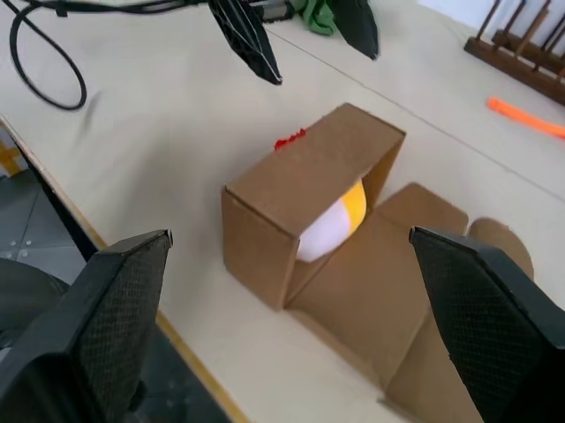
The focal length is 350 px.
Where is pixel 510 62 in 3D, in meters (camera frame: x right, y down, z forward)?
(0.370, -0.230, 0.544)

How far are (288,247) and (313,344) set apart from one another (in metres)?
0.085

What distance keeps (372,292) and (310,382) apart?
0.265 ft

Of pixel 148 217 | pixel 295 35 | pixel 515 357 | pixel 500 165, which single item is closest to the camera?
pixel 515 357

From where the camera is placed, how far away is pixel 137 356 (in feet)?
0.246

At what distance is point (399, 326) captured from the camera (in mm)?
242

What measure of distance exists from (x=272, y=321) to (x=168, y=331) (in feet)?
0.230

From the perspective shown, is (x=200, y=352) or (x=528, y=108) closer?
(x=200, y=352)

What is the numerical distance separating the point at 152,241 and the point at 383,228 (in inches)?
9.52

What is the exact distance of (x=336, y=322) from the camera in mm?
242

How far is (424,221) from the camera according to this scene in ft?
1.006

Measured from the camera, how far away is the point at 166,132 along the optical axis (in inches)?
14.00

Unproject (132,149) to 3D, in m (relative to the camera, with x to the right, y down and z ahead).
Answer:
(-0.140, -0.057, 0.337)

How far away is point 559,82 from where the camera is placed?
513mm

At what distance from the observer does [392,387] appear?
0.216m

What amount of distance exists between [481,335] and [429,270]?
0.99 inches

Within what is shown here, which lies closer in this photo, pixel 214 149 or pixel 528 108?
pixel 214 149

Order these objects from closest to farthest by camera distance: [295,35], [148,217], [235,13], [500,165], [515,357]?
[515,357]
[235,13]
[148,217]
[500,165]
[295,35]

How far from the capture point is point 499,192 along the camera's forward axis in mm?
354

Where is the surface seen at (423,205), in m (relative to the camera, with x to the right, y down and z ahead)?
(0.135, -0.002, 0.320)

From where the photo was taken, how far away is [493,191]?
13.94 inches

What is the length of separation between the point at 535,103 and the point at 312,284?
0.459 m
